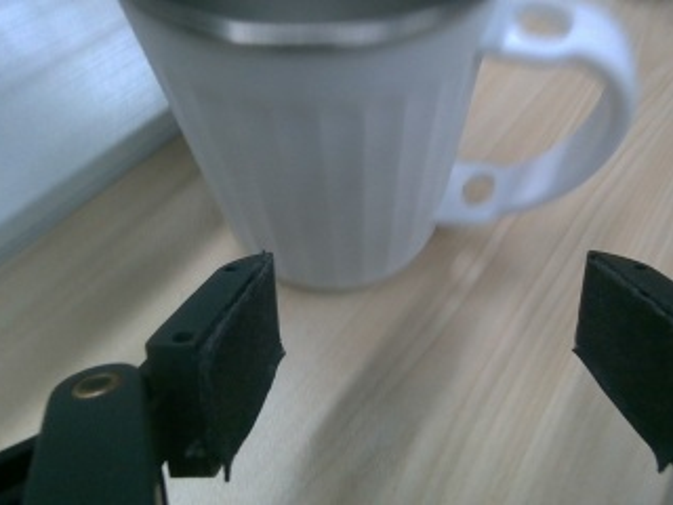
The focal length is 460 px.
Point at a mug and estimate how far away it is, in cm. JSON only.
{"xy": [318, 89], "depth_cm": 8.8}
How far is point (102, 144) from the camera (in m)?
0.173
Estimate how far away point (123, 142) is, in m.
0.176
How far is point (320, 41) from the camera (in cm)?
8.1
